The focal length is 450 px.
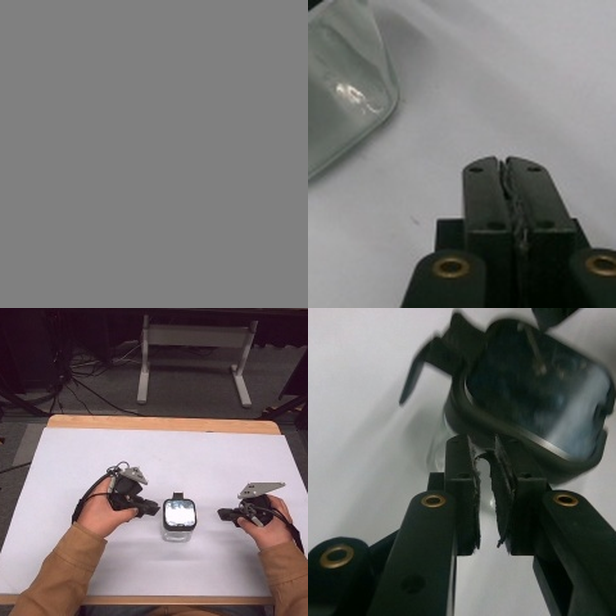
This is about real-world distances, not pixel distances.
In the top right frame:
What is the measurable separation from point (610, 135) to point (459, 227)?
96 millimetres

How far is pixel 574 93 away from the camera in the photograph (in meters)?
0.176

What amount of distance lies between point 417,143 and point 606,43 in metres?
0.089

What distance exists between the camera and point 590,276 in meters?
0.067

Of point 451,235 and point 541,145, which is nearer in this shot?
point 451,235

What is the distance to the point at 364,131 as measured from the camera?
0.575 feet

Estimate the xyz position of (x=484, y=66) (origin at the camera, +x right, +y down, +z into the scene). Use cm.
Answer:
(0.9, -3.6, 18.6)

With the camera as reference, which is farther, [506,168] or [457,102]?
[457,102]

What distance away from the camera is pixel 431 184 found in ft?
0.534

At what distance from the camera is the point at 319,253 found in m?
0.154

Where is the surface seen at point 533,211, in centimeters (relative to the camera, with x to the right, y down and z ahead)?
(1.3, 1.0, 8.1)

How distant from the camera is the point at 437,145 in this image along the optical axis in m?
0.170

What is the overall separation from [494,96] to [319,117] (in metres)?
0.071

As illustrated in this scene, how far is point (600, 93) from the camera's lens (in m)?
0.175

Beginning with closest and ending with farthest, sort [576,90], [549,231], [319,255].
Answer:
[549,231]
[319,255]
[576,90]

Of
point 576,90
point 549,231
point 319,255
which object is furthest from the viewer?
point 576,90

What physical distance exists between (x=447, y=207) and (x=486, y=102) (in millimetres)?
46

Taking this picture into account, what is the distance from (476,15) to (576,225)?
5.42 inches

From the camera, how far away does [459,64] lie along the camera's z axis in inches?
7.36

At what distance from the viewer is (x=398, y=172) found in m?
0.166

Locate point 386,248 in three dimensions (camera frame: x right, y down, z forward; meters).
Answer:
(-0.026, 0.033, 0.153)

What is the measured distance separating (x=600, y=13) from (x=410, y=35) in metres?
0.083

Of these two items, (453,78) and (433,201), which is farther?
(453,78)
